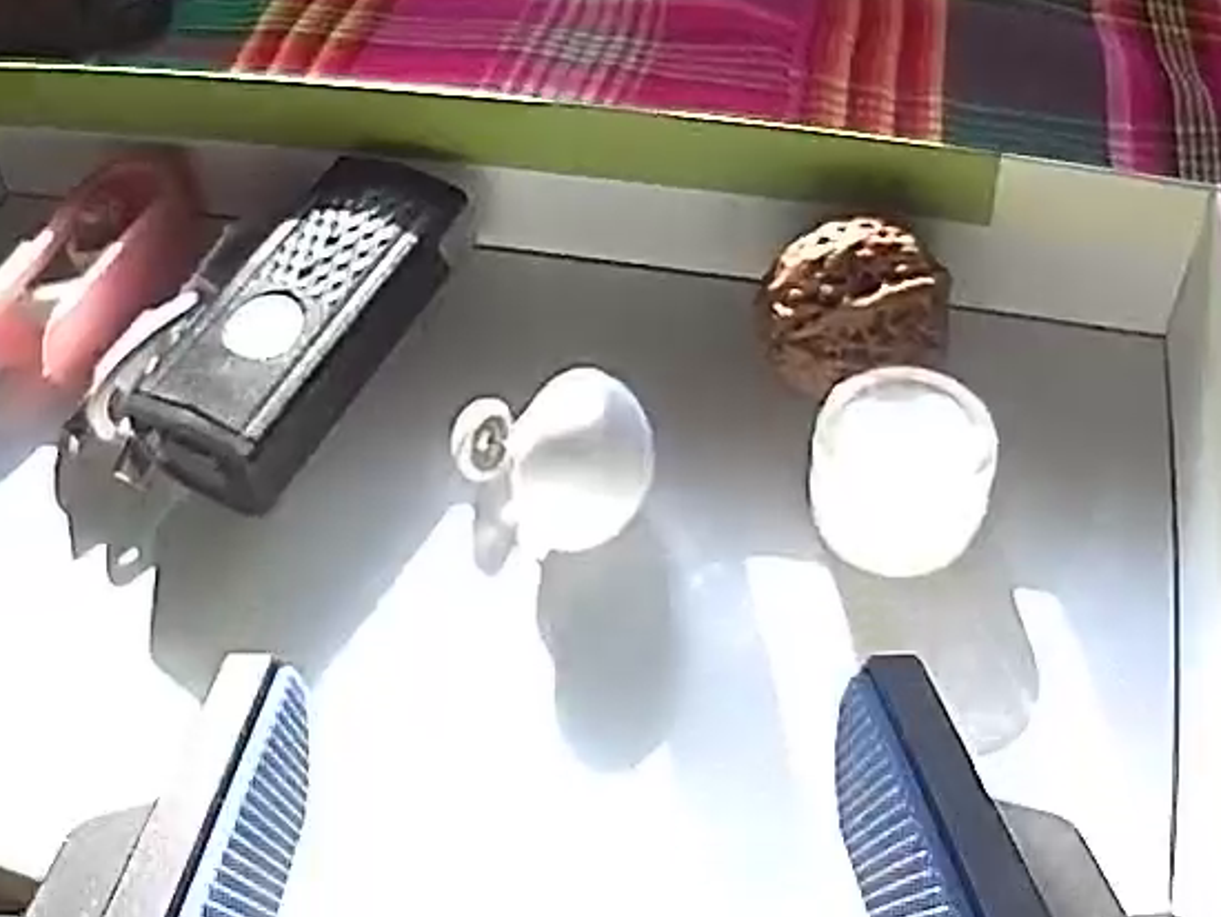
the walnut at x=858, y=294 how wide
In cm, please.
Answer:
To grasp the walnut at x=858, y=294, the gripper must open about 3.0 centimeters.
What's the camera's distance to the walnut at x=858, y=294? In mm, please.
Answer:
The distance between the lens and the walnut at x=858, y=294 is 206 millimeters.
